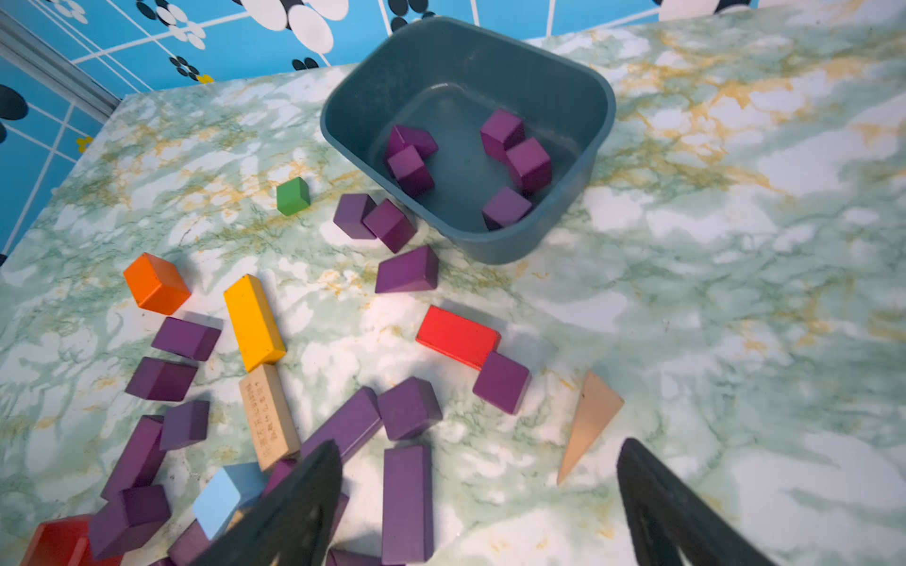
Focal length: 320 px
Operator: From the camera's view, which side of the red block near column 451, row 335 faces away from the tan block near column 275, row 437, left or right, so a sideways reach there won't hit the tan block near column 275, row 437?
Robot: right
Operator: To tow the tan block near column 275, row 437 closer to the centre of the photo, which side of it should the rope be tied to, left or right?
Robot: right
